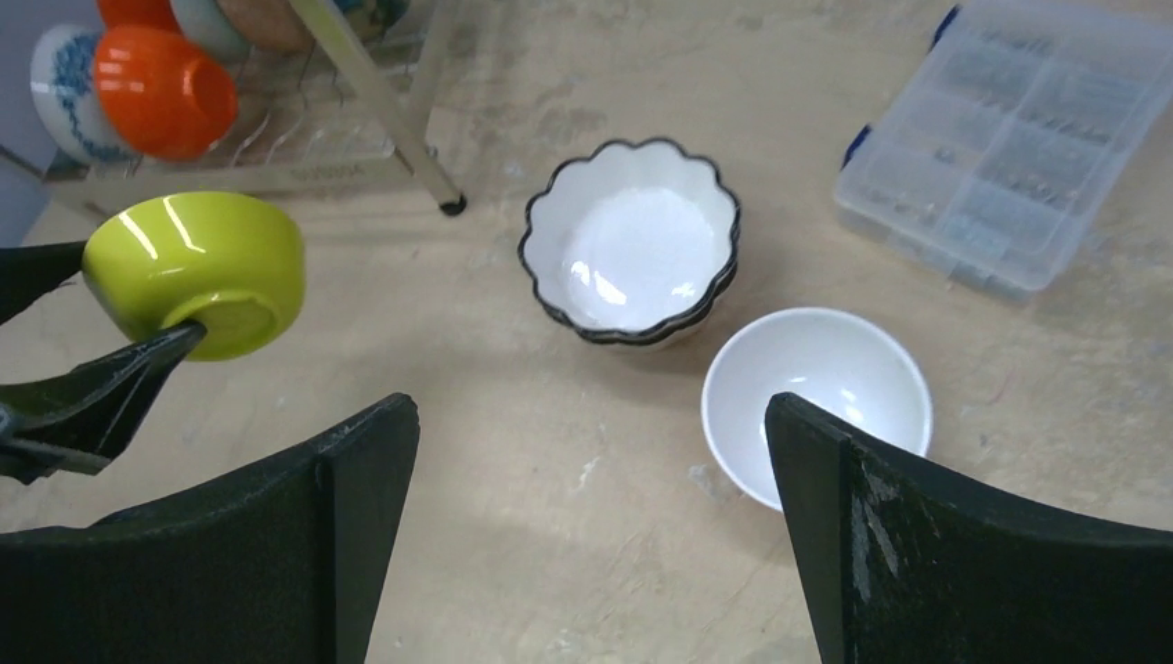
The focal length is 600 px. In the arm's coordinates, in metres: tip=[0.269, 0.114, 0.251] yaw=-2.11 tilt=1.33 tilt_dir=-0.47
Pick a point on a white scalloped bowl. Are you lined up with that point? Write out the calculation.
White scalloped bowl: at (632, 217)
Going straight down, the gripper lands at: (697, 527)
Gap right in the picture ≈ -0.028 m
Gap up in the picture ≈ 0.205 m
Picture right, in the arm's axes = (cos(yaw), sin(yaw)) = (cos(-2.11), sin(-2.11)) = (-0.513, -0.858)
Picture up, in the arm's axes = (-sin(yaw), cos(yaw)) = (0.858, -0.513)
Move = gap right * picture right + gap up * picture up = -0.028 * (-0.513, -0.858) + 0.205 * (0.858, -0.513) = (0.190, -0.081) m
Goal = tip + move = (0.269, 0.114) + (0.190, -0.081) = (0.459, 0.033) m
Distance to move = sqrt(0.190^2 + (-0.081)^2) = 0.207 m
Lined up (within 0.02 m)? 0.207 >= 0.02, so no
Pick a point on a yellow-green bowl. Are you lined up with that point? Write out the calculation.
Yellow-green bowl: at (197, 256)
Going straight down, the gripper lands at: (697, 527)
Gap right in the picture ≈ -0.229 m
Gap up in the picture ≈ 0.117 m
Picture right, in the arm's axes = (cos(yaw), sin(yaw)) = (cos(-2.11), sin(-2.11)) = (-0.513, -0.858)
Picture up, in the arm's axes = (-sin(yaw), cos(yaw)) = (0.858, -0.513)
Move = gap right * picture right + gap up * picture up = -0.229 * (-0.513, -0.858) + 0.117 * (0.858, -0.513) = (0.218, 0.136) m
Goal = tip + move = (0.269, 0.114) + (0.218, 0.136) = (0.487, 0.250) m
Distance to move = sqrt(0.218^2 + 0.136^2) = 0.257 m
Lined up (within 0.02 m)? 0.257 >= 0.02, so no
